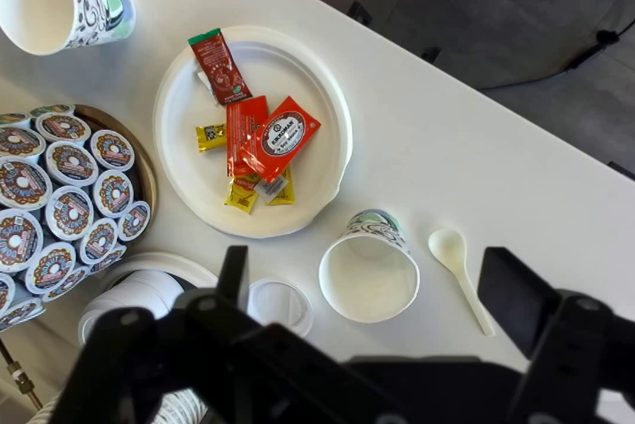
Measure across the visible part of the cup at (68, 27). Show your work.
Actual span ≈ 12.5 cm
Endpoints: (1, 27), (133, 27)
Span in pixels = 133 - 1 = 132 px
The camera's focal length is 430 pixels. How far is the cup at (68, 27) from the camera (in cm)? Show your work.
Depth = focal length · actual span / span in pixels = 430 · 12.5 / 132 = 40.7 cm
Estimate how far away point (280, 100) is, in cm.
45.8
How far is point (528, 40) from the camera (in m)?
1.12
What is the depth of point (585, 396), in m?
0.07
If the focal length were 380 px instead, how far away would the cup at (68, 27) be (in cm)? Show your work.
Depth = focal length · actual span / span in pixels = 380 · 12.5 / 132 = 36.0 cm
